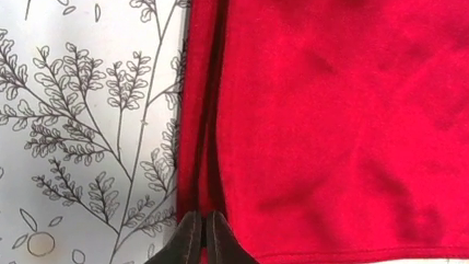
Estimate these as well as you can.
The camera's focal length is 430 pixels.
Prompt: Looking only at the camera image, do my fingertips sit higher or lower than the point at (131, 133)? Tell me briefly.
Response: In the camera image, the fingertips appear lower than the point at (131, 133).

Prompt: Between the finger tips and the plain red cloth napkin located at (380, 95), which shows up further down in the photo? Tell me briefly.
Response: The finger tips are further down in the photo.

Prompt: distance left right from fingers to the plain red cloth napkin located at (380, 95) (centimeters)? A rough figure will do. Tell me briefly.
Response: 7 centimeters right.

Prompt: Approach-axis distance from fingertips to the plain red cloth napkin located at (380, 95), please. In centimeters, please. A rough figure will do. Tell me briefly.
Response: About 5 centimeters.

